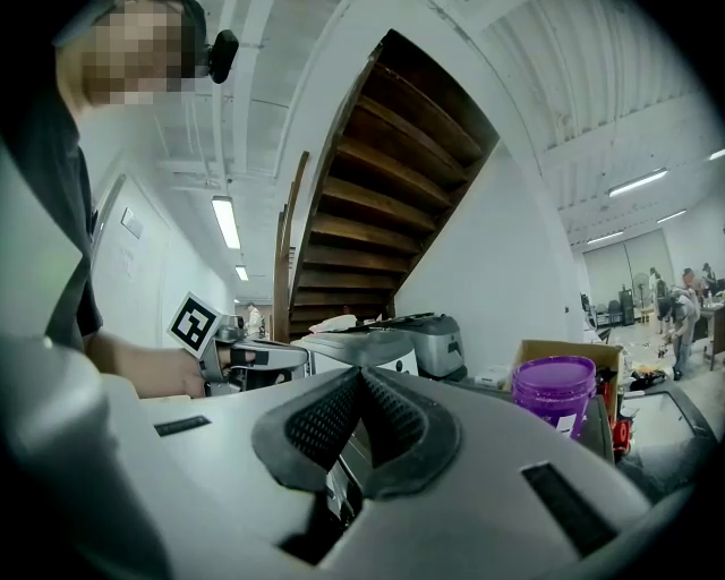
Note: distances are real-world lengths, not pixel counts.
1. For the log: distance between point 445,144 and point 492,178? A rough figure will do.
about 0.50 meters
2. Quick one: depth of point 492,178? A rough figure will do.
about 1.11 meters
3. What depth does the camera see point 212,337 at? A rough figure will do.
about 0.17 meters
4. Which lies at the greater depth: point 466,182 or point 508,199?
point 466,182
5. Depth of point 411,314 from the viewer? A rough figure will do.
about 1.84 meters
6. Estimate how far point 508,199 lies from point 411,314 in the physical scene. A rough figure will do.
about 1.42 meters
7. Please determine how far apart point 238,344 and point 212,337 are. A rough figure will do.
about 0.04 meters
